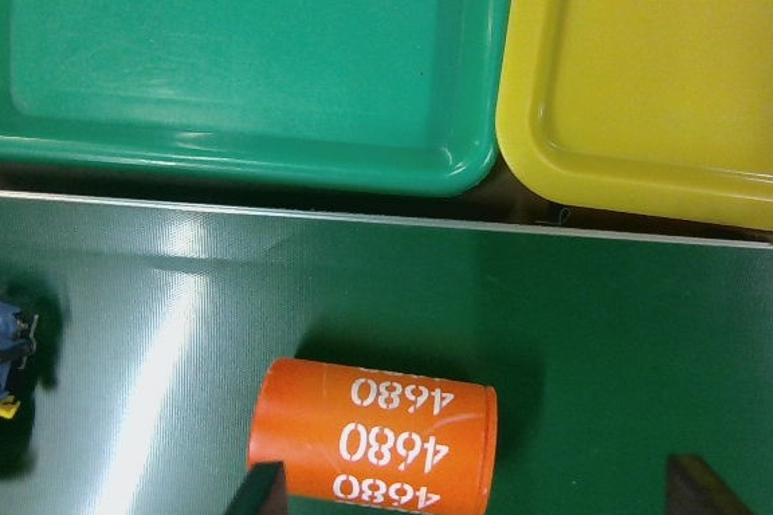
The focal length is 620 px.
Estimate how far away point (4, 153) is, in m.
0.272
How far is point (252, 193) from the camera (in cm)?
28.9
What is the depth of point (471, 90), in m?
0.277
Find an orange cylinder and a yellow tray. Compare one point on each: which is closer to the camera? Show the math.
Orange cylinder: pixel (367, 437), depth ≈ 20.1 cm
Yellow tray: pixel (678, 78), depth ≈ 28.8 cm
Compare the depths: 20.1 < 28.8
Answer: orange cylinder
